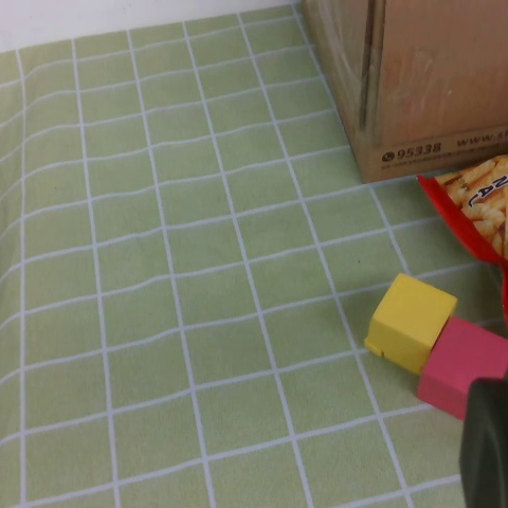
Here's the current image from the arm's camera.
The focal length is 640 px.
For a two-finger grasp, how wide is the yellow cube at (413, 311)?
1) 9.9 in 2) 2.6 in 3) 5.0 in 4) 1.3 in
4
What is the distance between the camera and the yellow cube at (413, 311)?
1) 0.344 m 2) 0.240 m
1
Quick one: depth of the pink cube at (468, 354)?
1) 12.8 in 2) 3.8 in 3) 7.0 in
1
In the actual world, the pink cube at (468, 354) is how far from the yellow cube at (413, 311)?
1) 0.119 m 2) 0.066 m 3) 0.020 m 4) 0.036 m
4
